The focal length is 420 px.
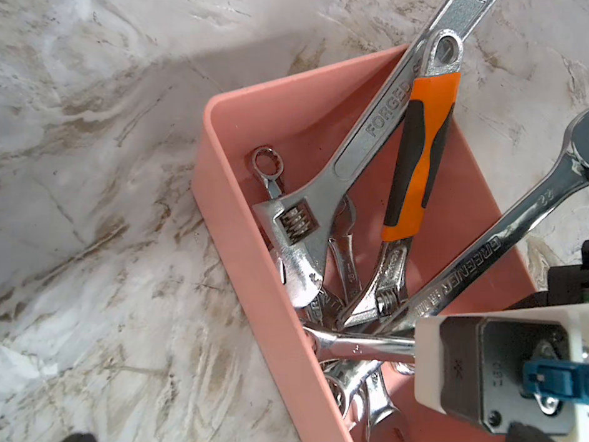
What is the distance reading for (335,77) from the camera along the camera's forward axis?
0.24 metres

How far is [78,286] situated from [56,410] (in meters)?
0.06

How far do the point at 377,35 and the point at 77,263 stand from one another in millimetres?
290

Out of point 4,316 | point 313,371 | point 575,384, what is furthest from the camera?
point 4,316

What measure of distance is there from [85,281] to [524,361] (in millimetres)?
208

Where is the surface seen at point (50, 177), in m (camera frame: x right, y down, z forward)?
(-0.133, -0.022, 0.231)

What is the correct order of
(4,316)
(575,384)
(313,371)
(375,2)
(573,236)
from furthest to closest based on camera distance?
1. (573,236)
2. (375,2)
3. (4,316)
4. (313,371)
5. (575,384)

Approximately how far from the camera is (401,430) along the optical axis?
0.28 meters

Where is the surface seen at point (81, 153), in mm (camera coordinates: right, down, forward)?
(-121, -36, 241)

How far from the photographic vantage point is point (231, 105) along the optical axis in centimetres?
20.1

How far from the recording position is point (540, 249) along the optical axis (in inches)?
15.53

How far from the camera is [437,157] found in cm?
25.2

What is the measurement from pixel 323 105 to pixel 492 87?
242 mm

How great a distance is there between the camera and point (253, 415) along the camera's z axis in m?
0.25

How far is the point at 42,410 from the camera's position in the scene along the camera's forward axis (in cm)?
20.9

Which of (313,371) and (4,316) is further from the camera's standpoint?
(4,316)

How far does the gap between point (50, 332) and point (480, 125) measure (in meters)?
0.38

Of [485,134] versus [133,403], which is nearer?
[133,403]

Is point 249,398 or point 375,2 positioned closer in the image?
point 249,398

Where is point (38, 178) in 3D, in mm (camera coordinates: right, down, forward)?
(-137, -22, 229)

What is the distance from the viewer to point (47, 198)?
22.9 centimetres

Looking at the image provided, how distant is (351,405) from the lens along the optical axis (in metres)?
0.27

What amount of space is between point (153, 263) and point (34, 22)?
148mm
